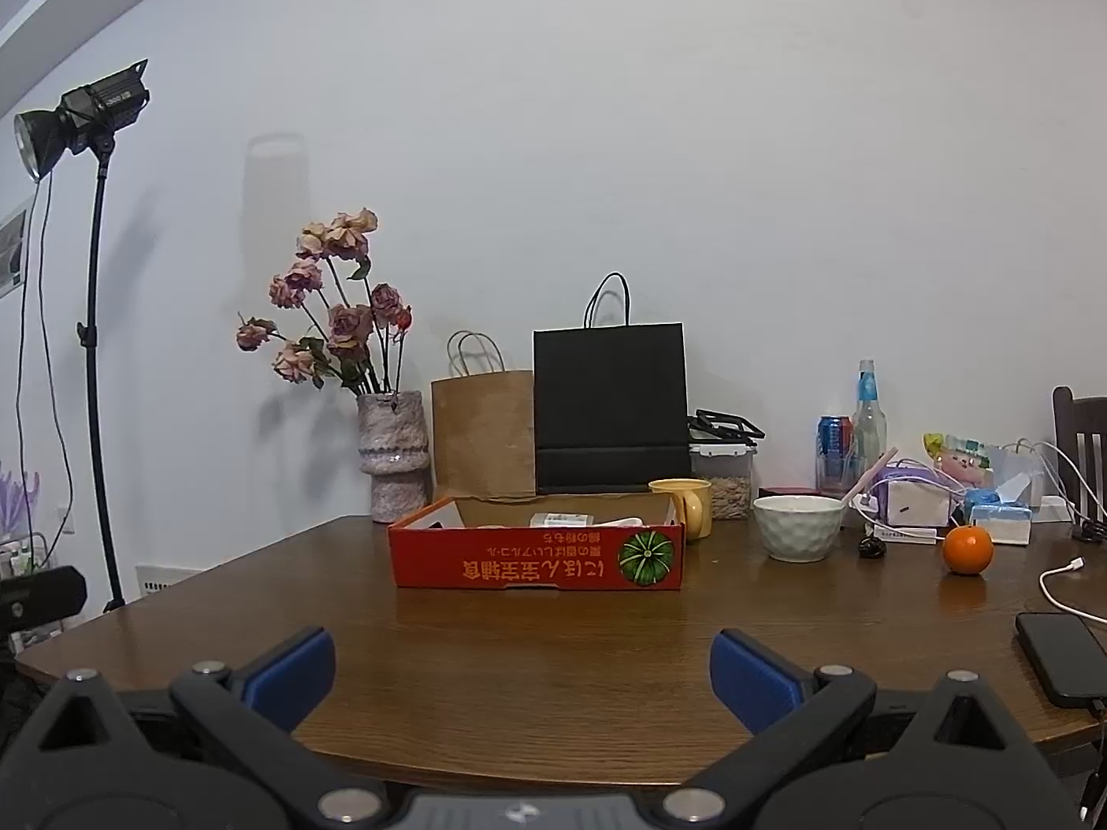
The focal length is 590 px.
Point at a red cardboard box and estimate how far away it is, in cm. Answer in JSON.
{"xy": [459, 543], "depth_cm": 64.4}
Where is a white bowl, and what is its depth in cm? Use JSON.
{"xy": [796, 525], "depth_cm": 64.5}
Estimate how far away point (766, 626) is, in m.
0.488
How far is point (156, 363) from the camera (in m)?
1.301
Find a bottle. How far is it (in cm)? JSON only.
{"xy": [871, 422], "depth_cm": 90.5}
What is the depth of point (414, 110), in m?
1.050
